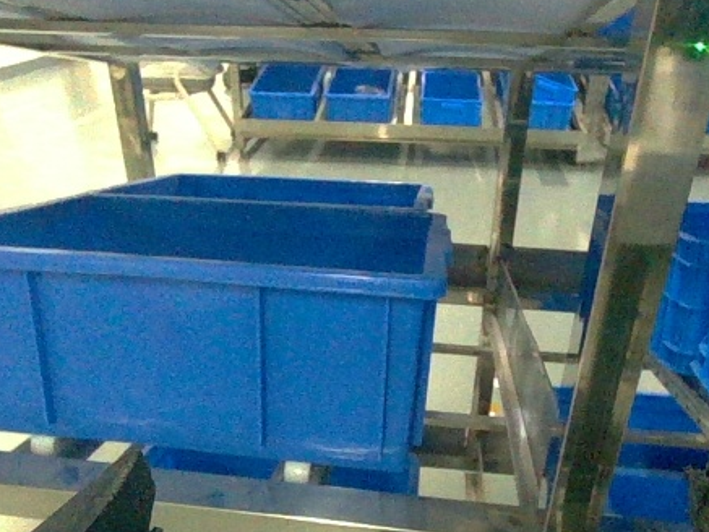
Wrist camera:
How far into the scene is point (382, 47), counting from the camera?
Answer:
73.1 cm
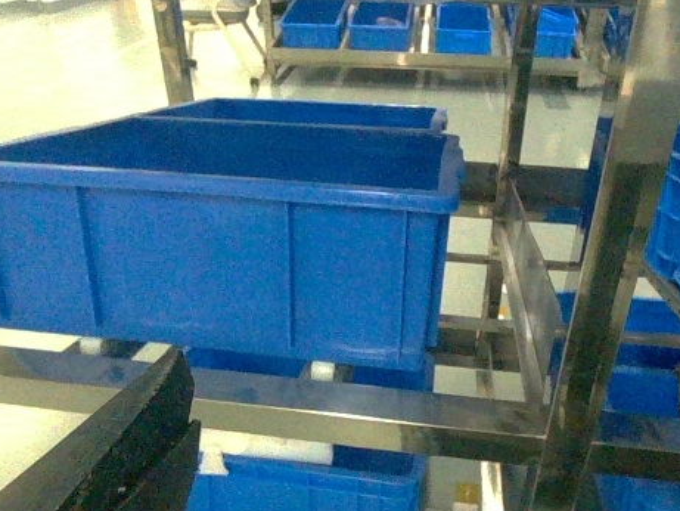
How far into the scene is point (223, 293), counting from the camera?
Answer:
54.2 cm
